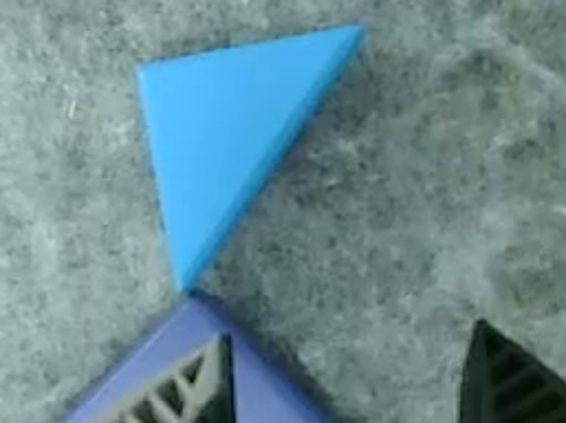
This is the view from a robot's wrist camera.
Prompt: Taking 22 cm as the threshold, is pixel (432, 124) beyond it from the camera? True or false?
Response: false

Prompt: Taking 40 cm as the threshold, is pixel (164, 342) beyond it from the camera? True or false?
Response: false

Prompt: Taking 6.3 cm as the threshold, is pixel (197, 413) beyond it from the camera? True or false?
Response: true

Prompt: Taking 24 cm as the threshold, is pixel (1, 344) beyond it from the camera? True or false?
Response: false

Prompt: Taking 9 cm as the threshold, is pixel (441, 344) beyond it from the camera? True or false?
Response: true

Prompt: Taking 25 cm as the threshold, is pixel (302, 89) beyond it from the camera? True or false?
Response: false

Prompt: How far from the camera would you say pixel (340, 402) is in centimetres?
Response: 15.4 cm

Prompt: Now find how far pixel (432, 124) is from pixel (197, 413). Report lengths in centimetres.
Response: 6.5 cm

